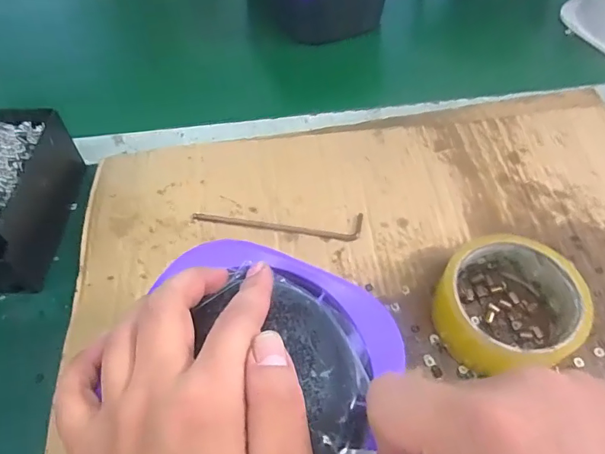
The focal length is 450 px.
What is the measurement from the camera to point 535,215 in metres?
0.388

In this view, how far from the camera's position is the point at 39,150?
0.355 m

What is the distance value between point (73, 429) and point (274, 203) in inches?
9.44

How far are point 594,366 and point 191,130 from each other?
394 mm

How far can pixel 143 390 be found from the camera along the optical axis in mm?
181

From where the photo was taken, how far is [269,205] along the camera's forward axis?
0.389 meters

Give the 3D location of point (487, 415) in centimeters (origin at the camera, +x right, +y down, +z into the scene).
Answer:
(5.3, 5.4, 13.2)

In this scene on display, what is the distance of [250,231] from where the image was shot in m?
0.377

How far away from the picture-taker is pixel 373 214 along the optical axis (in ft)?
1.261

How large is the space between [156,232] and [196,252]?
0.139 metres

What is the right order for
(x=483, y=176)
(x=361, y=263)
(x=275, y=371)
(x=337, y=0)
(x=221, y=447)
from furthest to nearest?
(x=337, y=0)
(x=483, y=176)
(x=361, y=263)
(x=275, y=371)
(x=221, y=447)

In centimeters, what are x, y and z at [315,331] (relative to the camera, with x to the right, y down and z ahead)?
(0.6, 5.3, 23.1)

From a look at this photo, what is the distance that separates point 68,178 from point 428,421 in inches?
14.41

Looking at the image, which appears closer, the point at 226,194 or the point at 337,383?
the point at 337,383

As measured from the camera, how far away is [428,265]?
0.363 m

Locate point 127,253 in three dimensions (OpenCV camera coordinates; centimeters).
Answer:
(-14.2, 2.1, 36.4)

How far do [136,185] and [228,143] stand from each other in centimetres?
9.4

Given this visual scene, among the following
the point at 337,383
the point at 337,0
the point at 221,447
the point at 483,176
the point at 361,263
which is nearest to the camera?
the point at 221,447

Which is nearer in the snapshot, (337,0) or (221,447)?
(221,447)

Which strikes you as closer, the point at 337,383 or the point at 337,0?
the point at 337,383

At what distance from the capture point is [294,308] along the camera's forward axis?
0.778ft

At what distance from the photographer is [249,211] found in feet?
1.270

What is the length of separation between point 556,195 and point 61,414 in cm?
39.7
